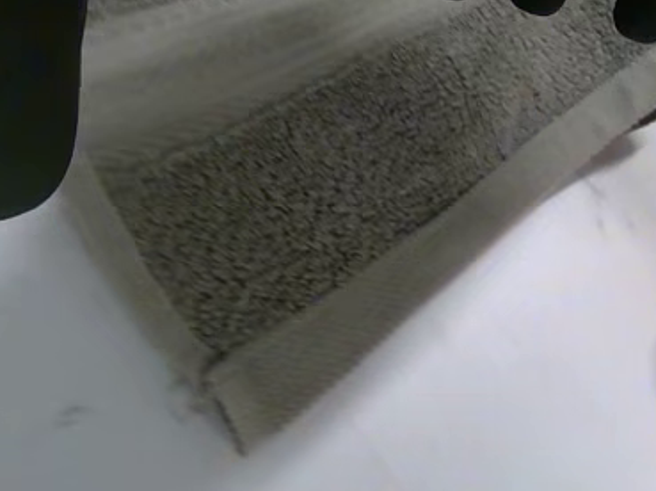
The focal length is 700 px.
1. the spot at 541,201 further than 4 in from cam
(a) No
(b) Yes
(b) Yes
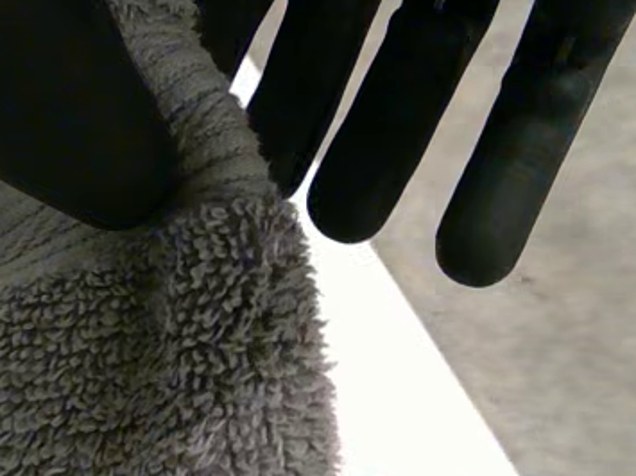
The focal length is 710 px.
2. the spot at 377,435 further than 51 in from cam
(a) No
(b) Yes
(a) No
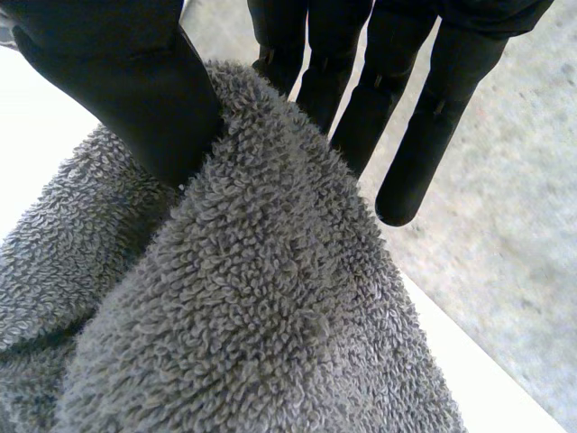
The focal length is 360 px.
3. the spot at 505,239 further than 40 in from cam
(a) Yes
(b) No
(b) No
